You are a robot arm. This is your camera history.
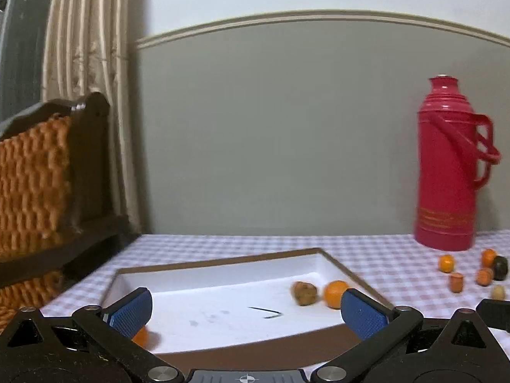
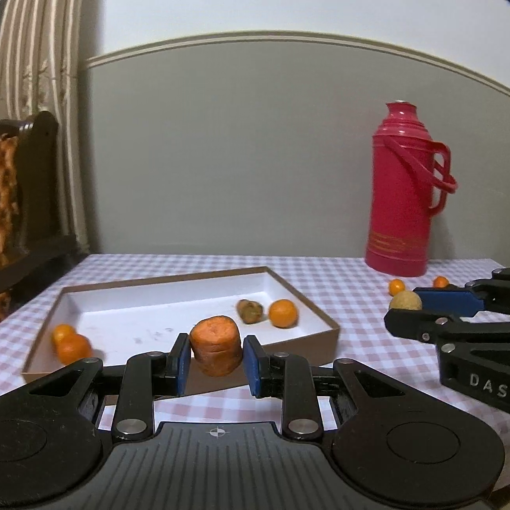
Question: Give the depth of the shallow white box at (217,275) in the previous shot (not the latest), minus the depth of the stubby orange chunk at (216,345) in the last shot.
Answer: 29.2 cm

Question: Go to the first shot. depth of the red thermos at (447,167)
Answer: 46.7 cm

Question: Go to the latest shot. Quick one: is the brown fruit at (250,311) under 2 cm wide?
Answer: no

